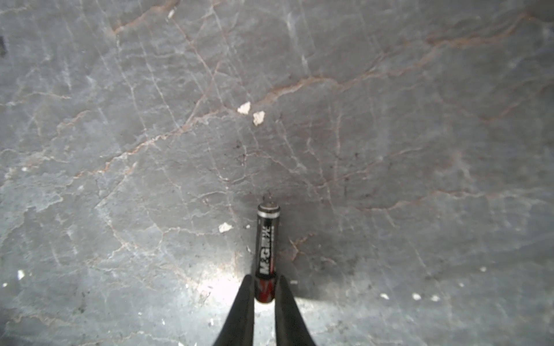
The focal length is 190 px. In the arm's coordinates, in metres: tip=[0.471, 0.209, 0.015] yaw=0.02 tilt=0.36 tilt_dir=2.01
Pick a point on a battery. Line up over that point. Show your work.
Battery: at (267, 239)
Spot straight below the gripper: (263, 284)
Error right in the picture: about 0.001 m
Error up in the picture: about 0.022 m
Picture right, in the arm's axes = (cos(yaw), sin(yaw)) = (cos(0.02), sin(0.02)) = (1.000, 0.020)
Picture up, in the arm's axes = (-sin(yaw), cos(yaw)) = (-0.020, 1.000)
Move = error right * picture right + error up * picture up = 0.001 * (1.000, 0.020) + 0.022 * (-0.020, 1.000) = (0.001, 0.022) m
Target = tip + move = (0.471, 0.209) + (0.001, 0.022) = (0.472, 0.231) m
Distance to move = sqrt(0.001^2 + 0.022^2) = 0.022 m
Lined up before the move (within 0.02 m)? 0.022 >= 0.02, so no
